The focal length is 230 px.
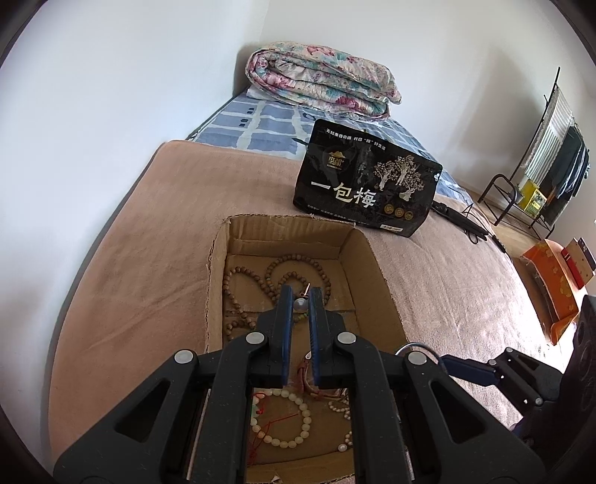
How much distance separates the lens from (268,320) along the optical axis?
9.5cm

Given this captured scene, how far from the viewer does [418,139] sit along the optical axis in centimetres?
153.4

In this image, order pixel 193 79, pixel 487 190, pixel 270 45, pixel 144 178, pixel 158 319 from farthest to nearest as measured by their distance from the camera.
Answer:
pixel 487 190, pixel 270 45, pixel 193 79, pixel 144 178, pixel 158 319

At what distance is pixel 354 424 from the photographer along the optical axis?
47 mm

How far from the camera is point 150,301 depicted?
0.208 m

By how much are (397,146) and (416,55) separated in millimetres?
1471

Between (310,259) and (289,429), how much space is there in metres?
0.205

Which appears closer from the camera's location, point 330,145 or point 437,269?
point 330,145

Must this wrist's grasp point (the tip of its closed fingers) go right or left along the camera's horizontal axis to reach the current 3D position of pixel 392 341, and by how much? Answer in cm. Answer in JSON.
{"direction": "right", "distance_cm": 9.4}

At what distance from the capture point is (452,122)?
1387 millimetres

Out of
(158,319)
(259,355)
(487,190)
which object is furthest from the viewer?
(487,190)

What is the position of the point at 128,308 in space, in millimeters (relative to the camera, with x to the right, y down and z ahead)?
(-188, 82, 192)

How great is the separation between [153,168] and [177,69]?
9.14 inches

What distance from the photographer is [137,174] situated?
33.4cm

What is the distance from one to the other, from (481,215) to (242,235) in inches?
30.97

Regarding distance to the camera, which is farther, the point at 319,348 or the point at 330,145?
the point at 330,145

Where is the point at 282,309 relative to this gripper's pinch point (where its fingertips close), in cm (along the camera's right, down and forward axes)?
(-0.7, -0.1, -3.2)

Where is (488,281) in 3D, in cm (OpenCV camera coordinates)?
(42.0, 10.4, 37.3)

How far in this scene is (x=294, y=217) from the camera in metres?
0.266

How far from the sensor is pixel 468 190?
1774 millimetres

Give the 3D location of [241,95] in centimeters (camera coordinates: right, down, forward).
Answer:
(-27.0, -65.6, 91.7)

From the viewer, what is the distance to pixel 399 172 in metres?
0.337

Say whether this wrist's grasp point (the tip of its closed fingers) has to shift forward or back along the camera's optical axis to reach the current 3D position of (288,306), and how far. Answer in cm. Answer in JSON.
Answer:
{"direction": "back", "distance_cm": 2.9}

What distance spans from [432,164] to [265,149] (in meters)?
0.381

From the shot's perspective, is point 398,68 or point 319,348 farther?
point 398,68

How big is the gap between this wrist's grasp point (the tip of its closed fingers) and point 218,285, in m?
0.120

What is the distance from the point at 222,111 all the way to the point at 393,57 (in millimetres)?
1225
